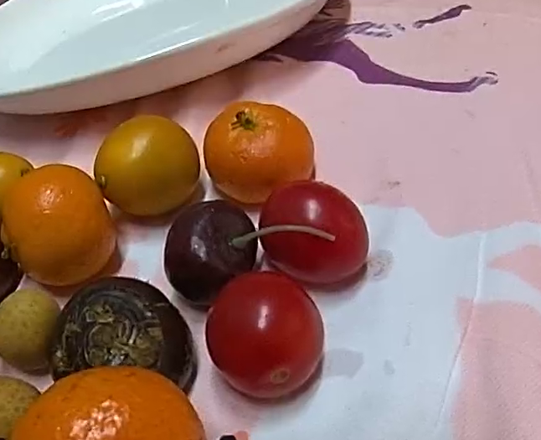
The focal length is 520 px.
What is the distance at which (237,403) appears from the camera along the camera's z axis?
0.427 feet

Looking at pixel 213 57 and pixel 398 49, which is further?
pixel 398 49

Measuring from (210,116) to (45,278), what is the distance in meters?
0.11

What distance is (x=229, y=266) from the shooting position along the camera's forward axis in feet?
0.46

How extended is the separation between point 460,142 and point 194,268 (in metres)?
0.12

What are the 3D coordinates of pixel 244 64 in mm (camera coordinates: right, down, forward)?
(-10, -78, 252)

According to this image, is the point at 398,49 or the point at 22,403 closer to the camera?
the point at 22,403

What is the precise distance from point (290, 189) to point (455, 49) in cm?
15.4

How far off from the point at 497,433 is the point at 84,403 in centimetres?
10.1

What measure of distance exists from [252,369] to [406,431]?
43 mm

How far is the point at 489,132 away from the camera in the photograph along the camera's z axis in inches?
7.71

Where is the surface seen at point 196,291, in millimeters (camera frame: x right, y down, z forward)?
(-21, 20, 143)

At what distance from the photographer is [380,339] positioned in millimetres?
139

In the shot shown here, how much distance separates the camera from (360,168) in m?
0.19

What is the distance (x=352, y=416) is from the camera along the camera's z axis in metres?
0.12

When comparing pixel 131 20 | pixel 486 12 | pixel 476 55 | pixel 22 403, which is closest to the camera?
pixel 22 403

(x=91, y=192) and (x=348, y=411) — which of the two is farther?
(x=91, y=192)

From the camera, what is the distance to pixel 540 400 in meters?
0.12

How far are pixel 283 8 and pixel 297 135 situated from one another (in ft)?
0.25

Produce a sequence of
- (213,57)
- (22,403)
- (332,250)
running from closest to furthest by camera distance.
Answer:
(22,403)
(332,250)
(213,57)

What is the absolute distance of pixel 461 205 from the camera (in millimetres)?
171

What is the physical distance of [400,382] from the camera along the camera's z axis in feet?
0.42

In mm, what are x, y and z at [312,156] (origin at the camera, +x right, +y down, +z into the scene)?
(15, -22, 180)
